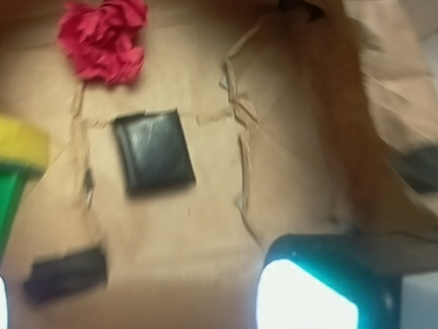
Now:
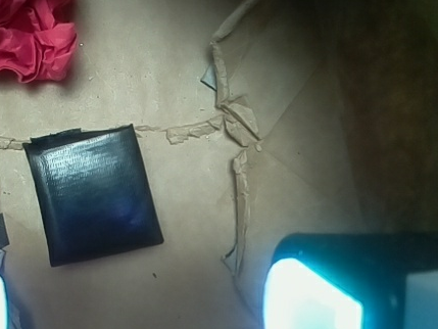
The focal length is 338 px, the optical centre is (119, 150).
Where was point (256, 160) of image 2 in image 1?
[256, 136]
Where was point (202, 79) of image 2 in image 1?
[220, 82]
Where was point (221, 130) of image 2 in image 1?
[232, 116]
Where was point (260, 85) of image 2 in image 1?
[258, 87]
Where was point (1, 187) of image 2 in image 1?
[91, 150]
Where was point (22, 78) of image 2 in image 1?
[108, 81]
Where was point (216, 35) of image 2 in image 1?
[229, 54]
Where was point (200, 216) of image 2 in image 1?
[219, 171]
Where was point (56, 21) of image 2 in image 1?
[132, 47]
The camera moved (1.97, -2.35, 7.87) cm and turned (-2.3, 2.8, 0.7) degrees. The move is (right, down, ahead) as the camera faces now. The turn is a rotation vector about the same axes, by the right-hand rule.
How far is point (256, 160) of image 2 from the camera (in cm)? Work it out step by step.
In image 1: (256, 136)
Lens distortion: small
With the camera's turn undone = (256, 136) rotated by (2.3, -2.8, -0.7) degrees = (237, 121)
Shift in y = 121 - 160 = -39 px
Pixels from centre = 121 - 150 = -29 px
Depth = (focal length · move down - pixels from centre · move ahead) / shift = (338 · (-2.35) - (-29) · 7.87) / (-39) = (-794.3 - (-228.23)) / (-39) = -566.07 / (-39) = 14.5 cm
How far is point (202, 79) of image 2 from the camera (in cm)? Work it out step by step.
In image 1: (220, 82)
Lens distortion: small
With the camera's turn undone = (220, 82) rotated by (2.3, -2.8, -0.7) degrees = (202, 68)
Shift in y = 68 - 79 = -11 px
Pixels from centre = 68 - 150 = -82 px
Depth = (focal length · move down - pixels from centre · move ahead) / shift = (338 · (-2.35) - (-82) · 7.87) / (-11) = (-794.3 - (-645.34)) / (-11) = -148.96 / (-11) = 13.5 cm
